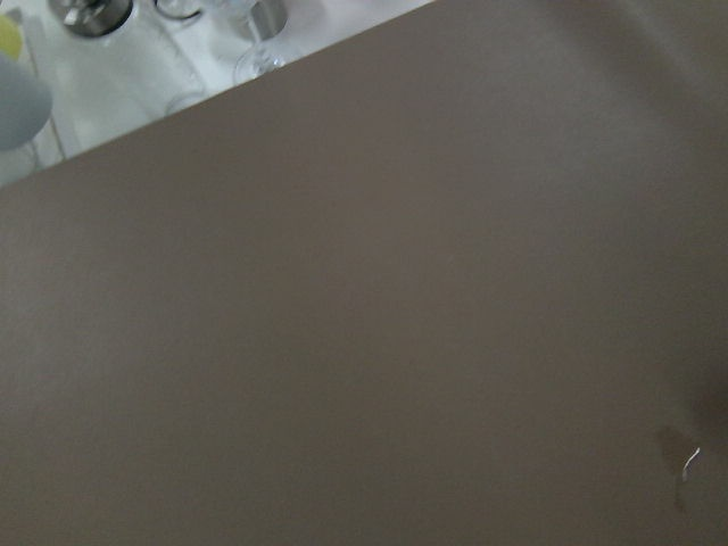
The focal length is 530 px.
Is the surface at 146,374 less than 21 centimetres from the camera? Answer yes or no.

No.

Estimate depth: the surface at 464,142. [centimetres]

The camera is separated from the surface at 464,142 by 34.8 centimetres.

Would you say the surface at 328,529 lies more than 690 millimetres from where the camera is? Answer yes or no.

No.

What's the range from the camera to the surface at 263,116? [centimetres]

Relative to the camera, the surface at 263,116 sits at a depth of 36.7 centimetres.

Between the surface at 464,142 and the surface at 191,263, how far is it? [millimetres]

Between the surface at 191,263 and the surface at 464,142, the distance is 195 millimetres.

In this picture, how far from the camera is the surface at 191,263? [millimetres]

In this image, the depth of the surface at 191,263 is roughly 345 millimetres.

